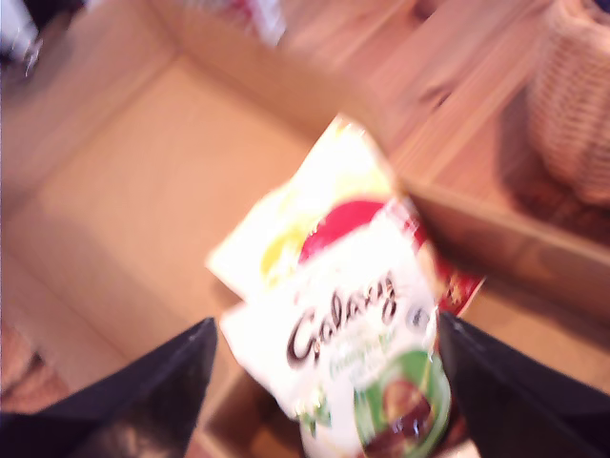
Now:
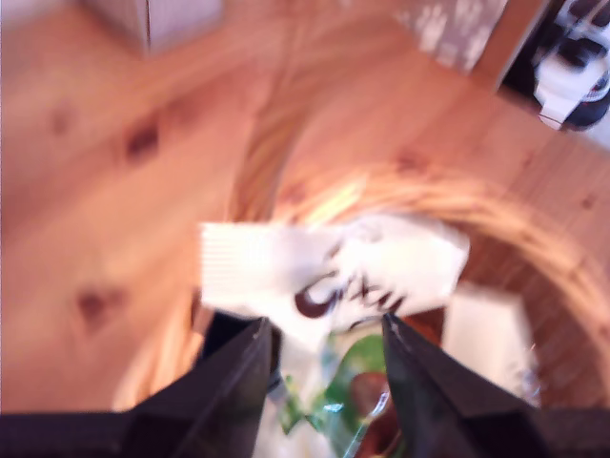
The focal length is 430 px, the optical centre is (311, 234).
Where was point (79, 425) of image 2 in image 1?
on the gripper
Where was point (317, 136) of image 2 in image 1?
out of view
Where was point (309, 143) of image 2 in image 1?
out of view
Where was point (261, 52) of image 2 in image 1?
out of view
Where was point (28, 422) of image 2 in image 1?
on the gripper
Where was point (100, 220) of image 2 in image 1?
[416, 50]
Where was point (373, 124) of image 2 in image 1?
out of view
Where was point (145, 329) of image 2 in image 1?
[480, 92]
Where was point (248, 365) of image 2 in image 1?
on the gripper
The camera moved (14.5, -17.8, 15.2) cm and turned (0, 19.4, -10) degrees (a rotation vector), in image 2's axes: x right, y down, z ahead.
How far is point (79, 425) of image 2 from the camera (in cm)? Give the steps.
In image 1: it moves with the camera, so can't triangulate
Estimated depth: about 5.7 cm
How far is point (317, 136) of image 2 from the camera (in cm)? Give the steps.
In image 1: out of view, so can't triangulate
Estimated depth: about 40.0 cm
